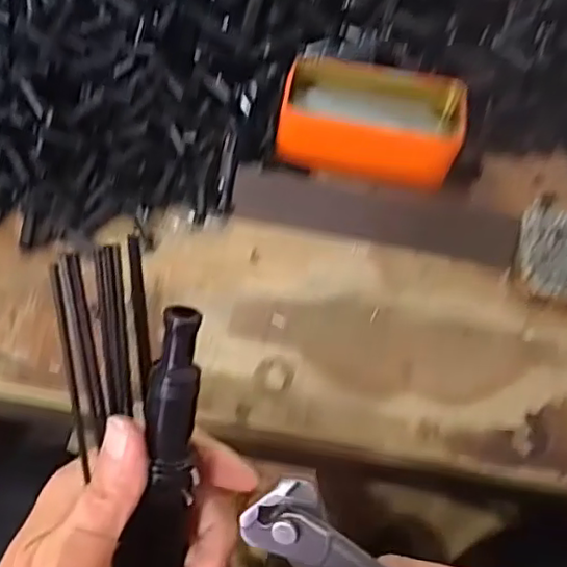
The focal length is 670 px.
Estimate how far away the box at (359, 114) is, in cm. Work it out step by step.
Endpoints: (280, 107), (465, 138)
Real size: about 15.6 cm
Apparent size = sqrt((465 - 280)^2 + (138 - 107)^2) = 188 px
Distance = focal length * real size / apparent size = 670 * 15.6 / 188 = 55.6 cm
